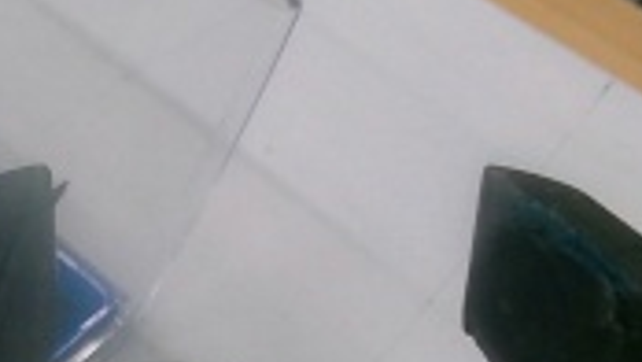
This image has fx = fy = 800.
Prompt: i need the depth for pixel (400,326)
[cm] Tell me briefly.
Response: 22.8 cm from the camera.

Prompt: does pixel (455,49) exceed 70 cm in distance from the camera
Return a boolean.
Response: false

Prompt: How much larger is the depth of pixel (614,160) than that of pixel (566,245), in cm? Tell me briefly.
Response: 21.7 cm farther.

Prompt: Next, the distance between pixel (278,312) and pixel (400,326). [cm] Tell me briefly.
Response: Looks like 3.5 cm.

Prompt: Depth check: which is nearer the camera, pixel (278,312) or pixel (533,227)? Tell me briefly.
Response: Pixel (533,227) sits closer.

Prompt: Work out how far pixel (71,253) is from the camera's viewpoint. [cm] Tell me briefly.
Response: The depth is 19.5 cm.

